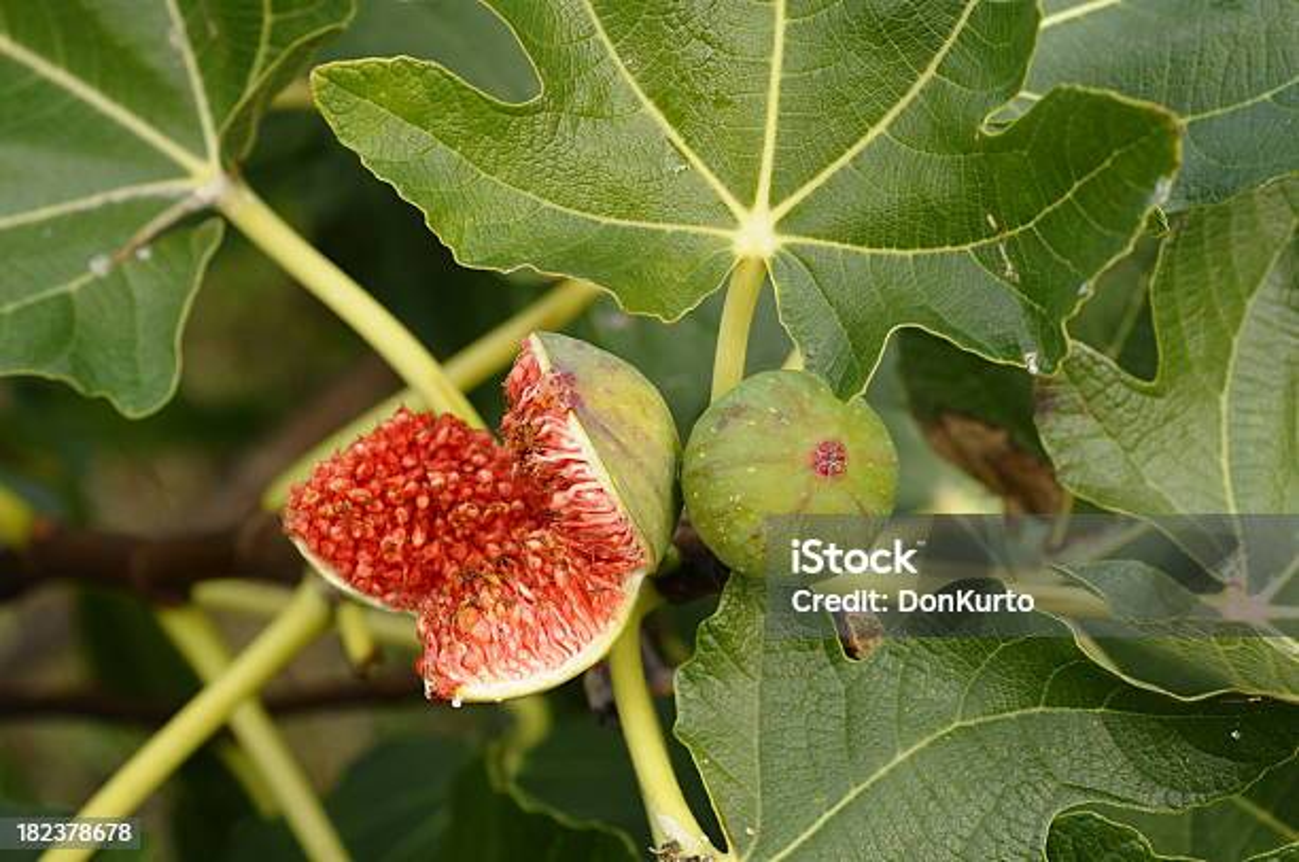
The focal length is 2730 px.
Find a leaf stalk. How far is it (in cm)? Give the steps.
Position in the image: (737, 323)
Opposite edges: (716, 400), (752, 257)
Apparent size = √((752 − 716)² + (400 − 257)²) = 147 px
Actual size ≈ 2.6 cm
Distance from the camera = focal length × actual size ÷ apparent size = 2730 × 2.6 ÷ 147 = 48.3 cm
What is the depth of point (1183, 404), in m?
0.51
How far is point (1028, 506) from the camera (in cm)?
58.1
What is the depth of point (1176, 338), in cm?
50.9
